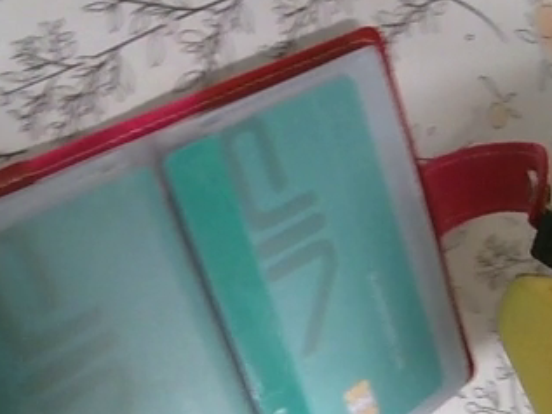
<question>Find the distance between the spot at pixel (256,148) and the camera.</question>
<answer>6.0 in</answer>
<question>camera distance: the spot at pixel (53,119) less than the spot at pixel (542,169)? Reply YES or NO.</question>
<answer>YES</answer>
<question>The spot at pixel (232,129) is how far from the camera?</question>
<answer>5.9 in</answer>
